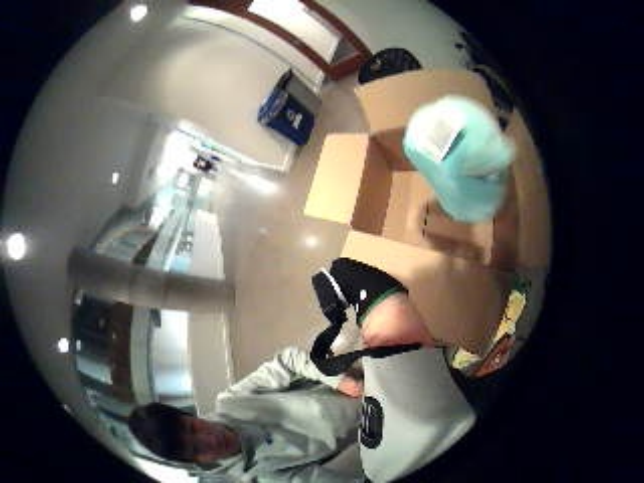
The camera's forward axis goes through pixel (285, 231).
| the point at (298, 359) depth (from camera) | 48.5cm |
